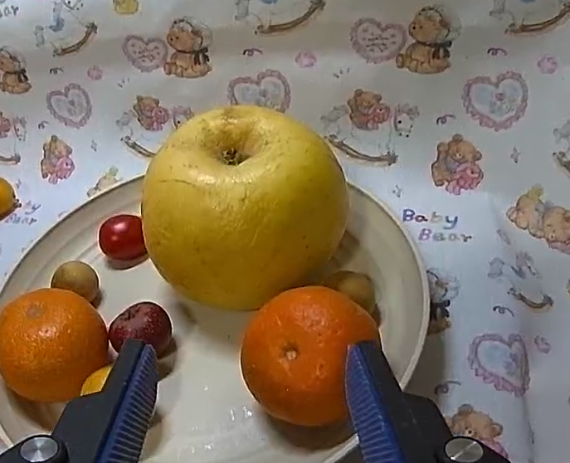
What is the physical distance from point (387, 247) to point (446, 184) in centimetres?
7.8

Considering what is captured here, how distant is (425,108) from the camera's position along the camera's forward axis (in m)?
0.267

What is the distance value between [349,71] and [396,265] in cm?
11.1

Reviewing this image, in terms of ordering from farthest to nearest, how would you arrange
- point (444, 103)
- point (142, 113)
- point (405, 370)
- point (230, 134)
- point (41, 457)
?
point (142, 113) → point (444, 103) → point (230, 134) → point (405, 370) → point (41, 457)

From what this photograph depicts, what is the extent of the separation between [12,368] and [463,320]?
0.189 m

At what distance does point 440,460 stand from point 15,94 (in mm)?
347

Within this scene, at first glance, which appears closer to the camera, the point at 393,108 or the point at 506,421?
the point at 506,421

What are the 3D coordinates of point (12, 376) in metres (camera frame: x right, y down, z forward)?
(-0.108, 0.059, 0.177)

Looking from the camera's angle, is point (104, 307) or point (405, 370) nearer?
point (405, 370)

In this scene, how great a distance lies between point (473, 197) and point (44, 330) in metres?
0.230

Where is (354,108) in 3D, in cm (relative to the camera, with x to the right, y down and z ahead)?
(3.9, -6.8, 27.6)

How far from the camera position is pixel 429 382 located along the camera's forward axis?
0.192 meters

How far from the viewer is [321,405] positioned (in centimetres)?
15.8

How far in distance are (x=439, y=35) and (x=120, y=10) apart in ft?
0.574

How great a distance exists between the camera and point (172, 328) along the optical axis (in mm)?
221

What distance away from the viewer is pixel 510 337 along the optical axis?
201mm

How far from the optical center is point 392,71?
0.848ft

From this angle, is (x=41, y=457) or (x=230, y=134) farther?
(x=230, y=134)

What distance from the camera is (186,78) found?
0.284 metres

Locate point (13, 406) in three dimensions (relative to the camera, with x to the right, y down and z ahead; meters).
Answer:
(-0.111, 0.074, 0.180)

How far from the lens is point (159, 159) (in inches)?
7.84

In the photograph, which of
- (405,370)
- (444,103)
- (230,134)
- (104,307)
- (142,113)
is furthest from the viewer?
(142,113)

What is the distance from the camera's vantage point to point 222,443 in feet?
0.588
